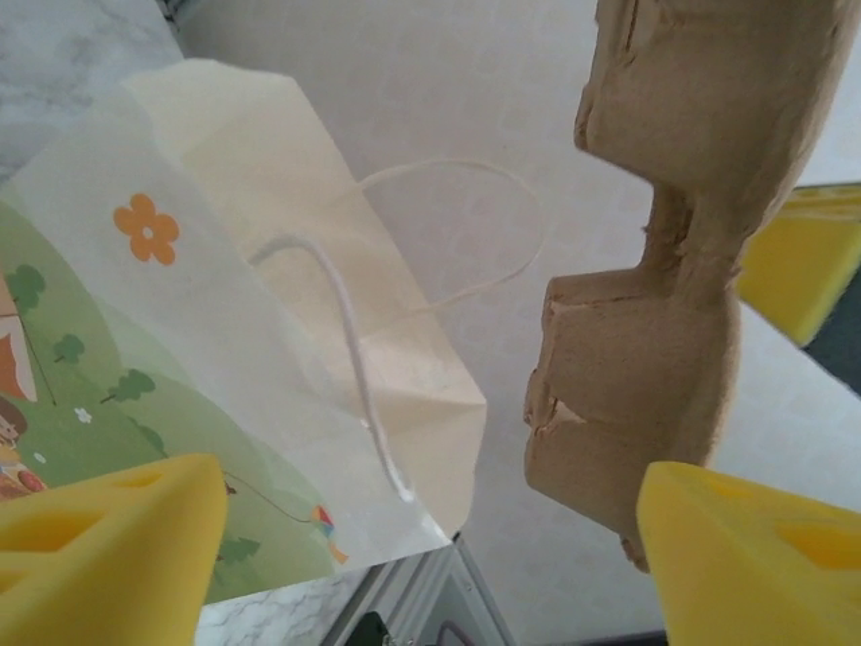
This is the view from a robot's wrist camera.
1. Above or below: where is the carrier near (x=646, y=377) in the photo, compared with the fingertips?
The carrier near (x=646, y=377) appears above the fingertips in the photo.
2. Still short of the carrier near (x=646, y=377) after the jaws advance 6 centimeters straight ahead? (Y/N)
N.
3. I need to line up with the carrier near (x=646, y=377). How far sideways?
Close to 2.2 inches to the right.
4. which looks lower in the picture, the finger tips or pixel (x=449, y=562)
In the picture, pixel (x=449, y=562) appears lower than the finger tips.
